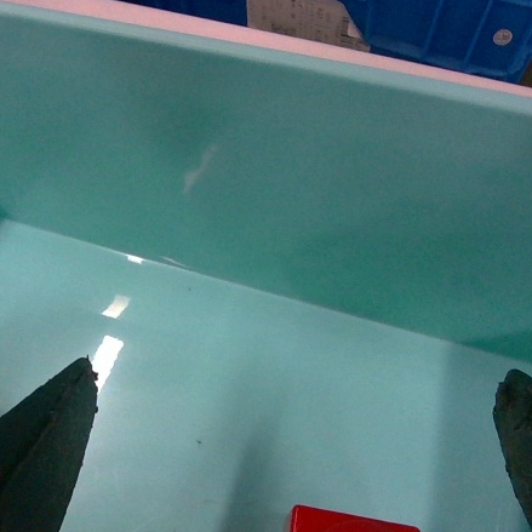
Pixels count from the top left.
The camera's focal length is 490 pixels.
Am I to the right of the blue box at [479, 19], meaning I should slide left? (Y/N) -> N
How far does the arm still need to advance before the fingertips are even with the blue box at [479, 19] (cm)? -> 24.6 cm from the fingertips.
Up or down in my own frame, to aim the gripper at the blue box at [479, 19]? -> In the gripper's own frame, pointing straight at the blue box at [479, 19] requires the gripper to move up.
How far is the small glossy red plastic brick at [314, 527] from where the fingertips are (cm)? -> The fingertips are 4.0 cm from the small glossy red plastic brick at [314, 527].
